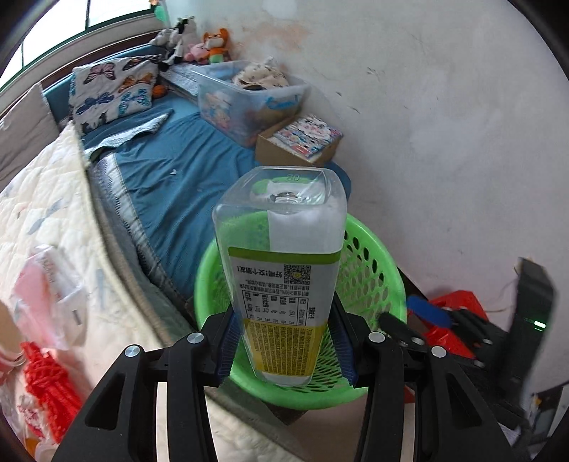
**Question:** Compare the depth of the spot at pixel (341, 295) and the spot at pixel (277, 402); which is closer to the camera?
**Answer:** the spot at pixel (277, 402)

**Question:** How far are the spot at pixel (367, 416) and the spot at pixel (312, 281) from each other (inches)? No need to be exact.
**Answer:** roughly 2 inches

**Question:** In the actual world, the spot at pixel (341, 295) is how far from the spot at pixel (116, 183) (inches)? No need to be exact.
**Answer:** roughly 31 inches

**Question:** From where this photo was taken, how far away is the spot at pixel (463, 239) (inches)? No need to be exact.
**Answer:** roughly 24 inches

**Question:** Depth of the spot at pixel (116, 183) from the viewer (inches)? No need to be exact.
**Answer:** roughly 23 inches

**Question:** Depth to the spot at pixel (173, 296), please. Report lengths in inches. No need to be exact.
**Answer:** roughly 19 inches

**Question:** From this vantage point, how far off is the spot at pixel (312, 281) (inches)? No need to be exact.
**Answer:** roughly 3 inches

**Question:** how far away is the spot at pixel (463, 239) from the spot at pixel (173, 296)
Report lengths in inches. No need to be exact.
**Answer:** roughly 38 inches

